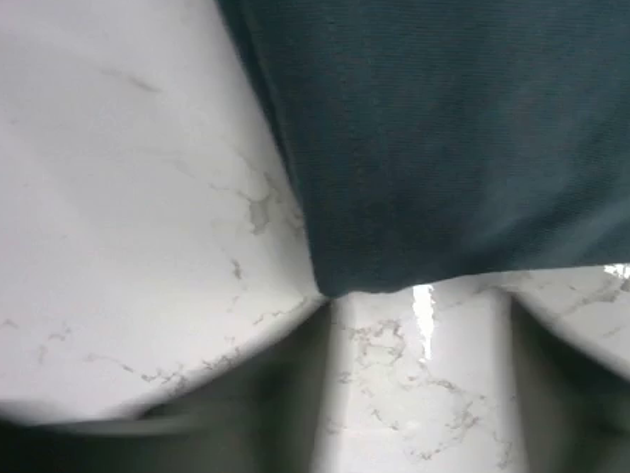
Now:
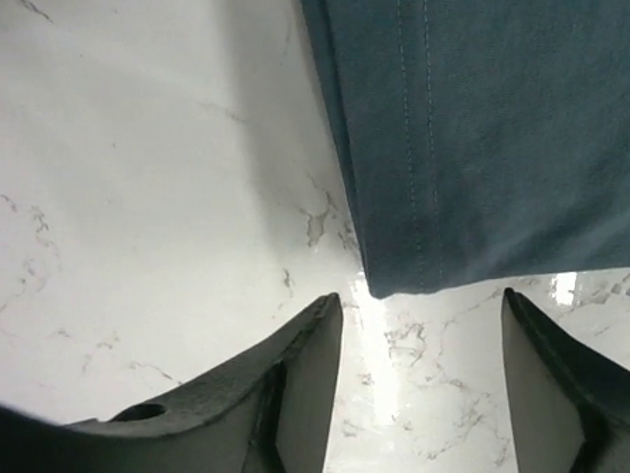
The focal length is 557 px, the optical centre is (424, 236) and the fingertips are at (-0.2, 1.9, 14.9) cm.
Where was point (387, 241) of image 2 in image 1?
[334, 232]
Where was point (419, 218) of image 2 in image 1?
[371, 205]
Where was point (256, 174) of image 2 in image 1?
[181, 153]
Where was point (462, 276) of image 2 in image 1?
[430, 272]
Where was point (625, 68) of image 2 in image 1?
[622, 11]
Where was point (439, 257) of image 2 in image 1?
[398, 250]
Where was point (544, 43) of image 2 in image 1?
out of view
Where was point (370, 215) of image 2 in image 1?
[311, 202]
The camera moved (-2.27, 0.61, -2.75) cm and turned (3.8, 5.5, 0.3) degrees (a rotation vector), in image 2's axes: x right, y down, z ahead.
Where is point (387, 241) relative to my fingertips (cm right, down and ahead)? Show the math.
In image 1: (334, 232)
Lens distortion: small
With the camera's turn undone = (334, 232) rotated by (-3.8, -5.5, -0.3) degrees = (278, 270)
Parallax in x = 278 - 387 = -109 px
Pixels from centre = 278 - 424 = -146 px
Depth = (focal length × move right - pixels from centre × move ahead) / parallax = (557 × (-2.27) - (-146) × (-2.75)) / (-109) = (-1264.39 - 401.5) / (-109) = -1665.89 / (-109) = 15.3 cm
Right of the camera = (x - centre x) × depth / focal length = (387 - 424) × 15.3 / 557 = -1.0 cm
Down from the camera = (y - centre y) × depth / focal length = (241 - 236) × 15.3 / 557 = 0.1 cm
Offset = (right, down, depth) - fingertips = (-1.0, 0.1, 15.3) - (-0.2, 1.9, 14.9) = (-0.8, -1.8, 0.4) cm
Between the fingers? maybe
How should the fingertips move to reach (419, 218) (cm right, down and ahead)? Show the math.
In image 1: (371, 205)
Lens distortion: small
With the camera's turn undone = (371, 205) rotated by (-3.8, -5.5, -0.3) degrees = (316, 242)
Parallax in x = 316 - 419 = -103 px
Pixels from centre = 316 - 424 = -108 px
Depth = (focal length × move right - pixels from centre × move ahead) / parallax = (557 × (-2.27) - (-108) × (-2.75)) / (-103) = (-1264.39 - 297) / (-103) = -1561.39 / (-103) = 15.2 cm
Right of the camera = (x - centre x) × depth / focal length = (419 - 424) × 15.2 / 557 = -0.1 cm
Down from the camera = (y - centre y) × depth / focal length = (218 - 236) × 15.2 / 557 = -0.5 cm
Offset = (right, down, depth) - fingertips = (-0.1, -0.5, 15.2) - (-0.2, 1.9, 14.9) = (0.1, -2.4, 0.3) cm
Between the fingers? no
